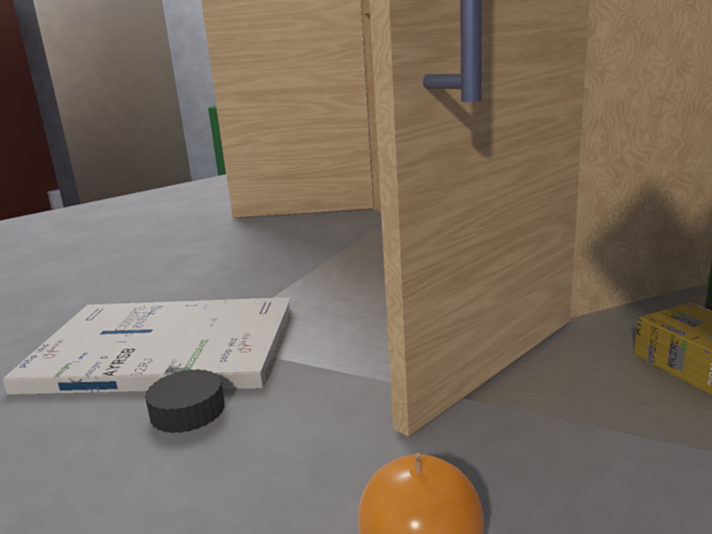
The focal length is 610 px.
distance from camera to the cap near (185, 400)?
Its depth is about 437 mm.
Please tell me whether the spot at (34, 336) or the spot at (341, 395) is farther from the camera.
The spot at (34, 336) lies farther out.
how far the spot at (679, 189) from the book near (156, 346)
Approximately 492 mm.
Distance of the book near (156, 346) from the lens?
It's 532 mm away.
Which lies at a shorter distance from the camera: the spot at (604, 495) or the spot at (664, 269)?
It's the spot at (604, 495).
